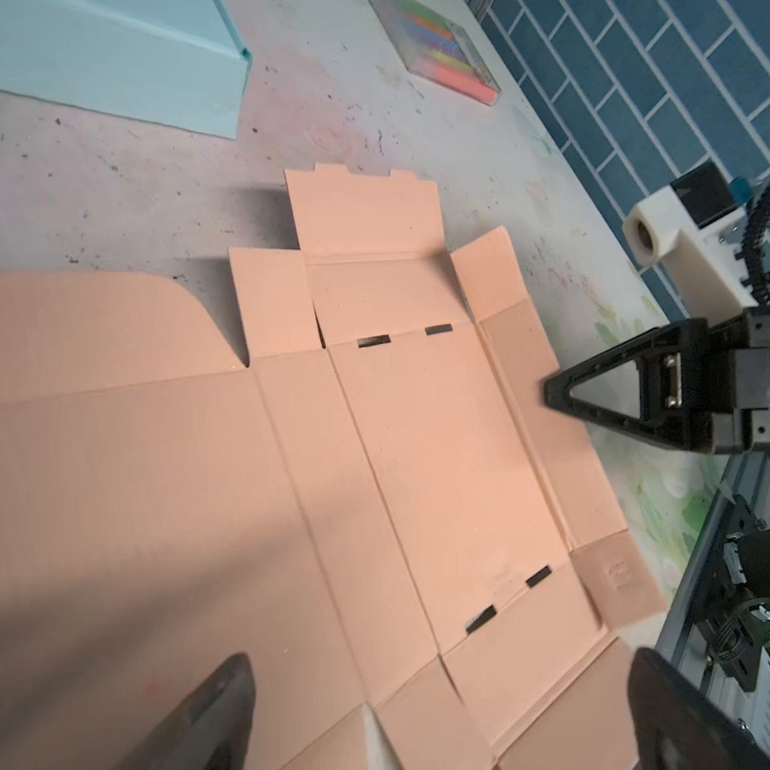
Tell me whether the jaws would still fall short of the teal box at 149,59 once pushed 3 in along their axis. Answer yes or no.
Yes
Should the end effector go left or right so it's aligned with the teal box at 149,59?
left
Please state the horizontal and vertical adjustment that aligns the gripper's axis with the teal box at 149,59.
5.3 in to the left, then 5.5 in up
